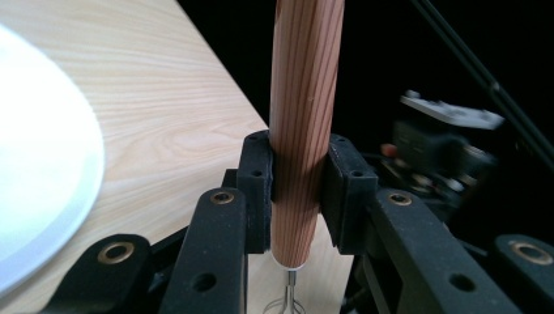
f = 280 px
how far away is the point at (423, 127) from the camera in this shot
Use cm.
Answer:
20.7 centimetres
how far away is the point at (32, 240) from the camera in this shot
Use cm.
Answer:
14.6 centimetres
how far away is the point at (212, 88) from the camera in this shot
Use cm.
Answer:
41.1 centimetres
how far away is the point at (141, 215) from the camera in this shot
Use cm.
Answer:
21.3 centimetres
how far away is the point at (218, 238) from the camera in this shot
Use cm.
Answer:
6.1 centimetres
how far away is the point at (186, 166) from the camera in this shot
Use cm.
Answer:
27.8 centimetres
